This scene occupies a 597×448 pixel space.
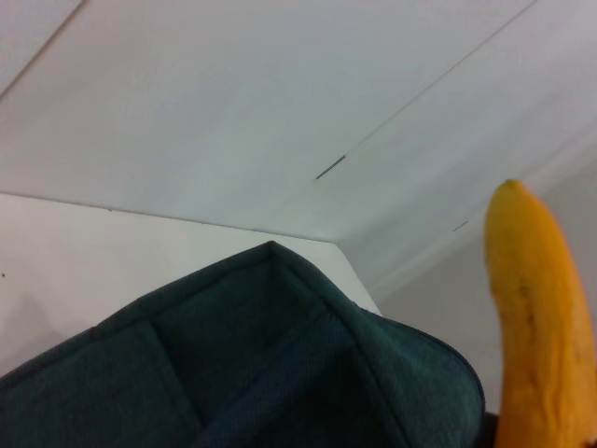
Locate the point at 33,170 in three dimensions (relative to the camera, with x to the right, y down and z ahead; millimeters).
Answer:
(-178, -39, 394)

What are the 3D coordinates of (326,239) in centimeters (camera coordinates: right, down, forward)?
(5.3, 1.9, 87.5)

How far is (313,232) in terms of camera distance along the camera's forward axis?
2.678 ft

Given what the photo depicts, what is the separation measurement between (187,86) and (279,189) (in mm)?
242

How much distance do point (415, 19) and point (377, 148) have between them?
0.689 ft

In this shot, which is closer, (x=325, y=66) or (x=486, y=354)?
(x=325, y=66)

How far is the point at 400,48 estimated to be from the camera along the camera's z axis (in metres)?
0.500

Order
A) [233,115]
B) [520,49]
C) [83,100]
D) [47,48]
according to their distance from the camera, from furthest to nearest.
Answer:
[520,49] → [233,115] → [83,100] → [47,48]

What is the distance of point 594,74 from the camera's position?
0.849 metres

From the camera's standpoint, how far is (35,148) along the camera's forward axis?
0.378m

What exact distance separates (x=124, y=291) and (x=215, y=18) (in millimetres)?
216

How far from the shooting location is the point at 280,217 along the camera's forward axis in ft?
2.296

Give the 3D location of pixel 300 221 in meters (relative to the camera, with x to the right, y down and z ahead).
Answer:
(0.011, -0.007, 0.750)

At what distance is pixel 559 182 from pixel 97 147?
1.392 meters

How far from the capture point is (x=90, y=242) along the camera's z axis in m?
0.445

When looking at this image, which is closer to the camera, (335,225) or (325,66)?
(325,66)

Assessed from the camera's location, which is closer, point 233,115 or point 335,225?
point 233,115

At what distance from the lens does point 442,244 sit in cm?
141.0

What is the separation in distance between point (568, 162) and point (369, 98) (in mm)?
959

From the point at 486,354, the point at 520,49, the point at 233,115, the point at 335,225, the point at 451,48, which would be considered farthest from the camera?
the point at 486,354

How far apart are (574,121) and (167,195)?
82.1 centimetres

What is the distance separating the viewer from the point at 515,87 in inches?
28.62

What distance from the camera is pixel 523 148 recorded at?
1009 millimetres
